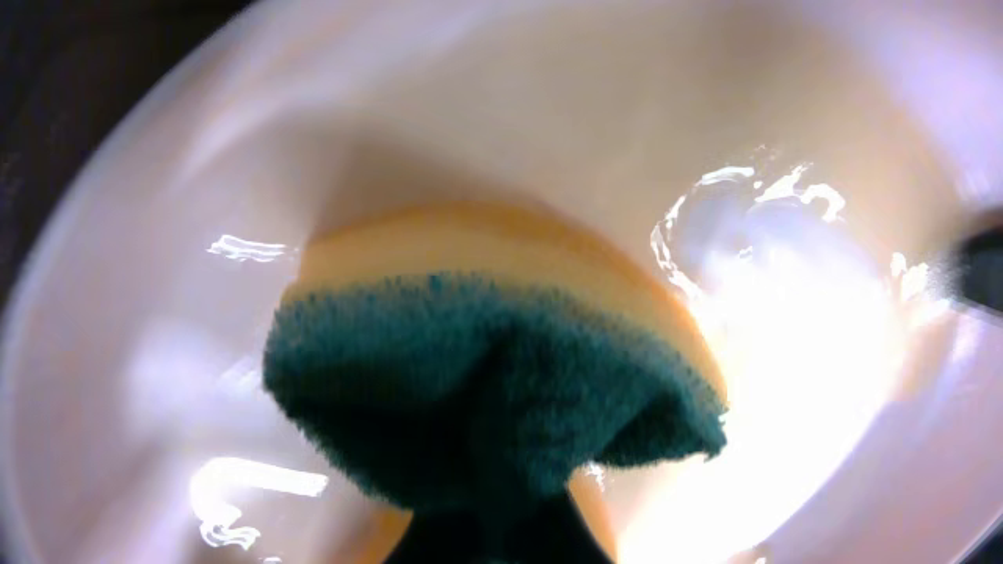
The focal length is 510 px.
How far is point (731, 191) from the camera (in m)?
0.085
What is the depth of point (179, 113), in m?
0.067
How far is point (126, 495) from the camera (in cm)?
8.9
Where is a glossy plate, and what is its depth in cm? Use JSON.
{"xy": [760, 135], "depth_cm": 8.2}
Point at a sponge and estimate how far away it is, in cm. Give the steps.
Pixel: (489, 359)
Edge pixels: (429, 207), (538, 501)
Apparent span = sqrt((538 - 429)**2 + (501 - 207)**2) = 314 px
True span ~ 4.6 cm
Depth = focal length * true span / apparent span = 510 * 4.6 / 314 = 7.5 cm
